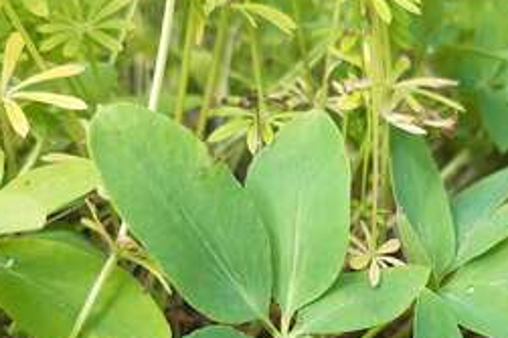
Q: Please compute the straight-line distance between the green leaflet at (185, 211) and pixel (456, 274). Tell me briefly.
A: Best guess: 0.070 m.
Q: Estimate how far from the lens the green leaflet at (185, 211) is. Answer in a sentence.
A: Its depth is about 0.281 m.
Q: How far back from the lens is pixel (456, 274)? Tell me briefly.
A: About 0.325 m.
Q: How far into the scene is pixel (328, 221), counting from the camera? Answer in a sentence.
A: I'd say 0.291 m.
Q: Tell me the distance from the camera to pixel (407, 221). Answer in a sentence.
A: It's about 0.319 m away.
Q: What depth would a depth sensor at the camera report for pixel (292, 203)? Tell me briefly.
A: 0.294 m.
